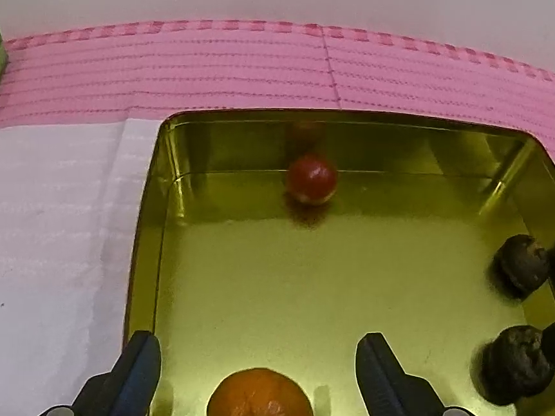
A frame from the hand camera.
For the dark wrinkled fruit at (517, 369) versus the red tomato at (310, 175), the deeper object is the red tomato.
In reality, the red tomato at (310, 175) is 2.8 centimetres wide.
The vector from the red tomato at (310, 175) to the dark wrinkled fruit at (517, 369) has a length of 14.8 centimetres.
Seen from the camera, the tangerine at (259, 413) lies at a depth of 13.1 centimetres.
